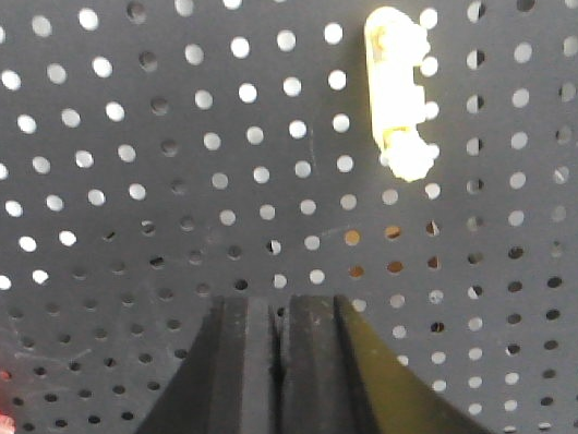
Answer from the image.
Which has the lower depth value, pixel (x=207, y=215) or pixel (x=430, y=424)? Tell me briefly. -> Pixel (x=430, y=424) is closer to the camera.
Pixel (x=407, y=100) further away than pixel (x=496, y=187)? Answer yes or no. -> No.
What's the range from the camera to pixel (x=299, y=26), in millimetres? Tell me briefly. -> Depth: 181 mm.
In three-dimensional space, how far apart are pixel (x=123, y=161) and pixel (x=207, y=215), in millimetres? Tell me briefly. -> I'd say 37 mm.
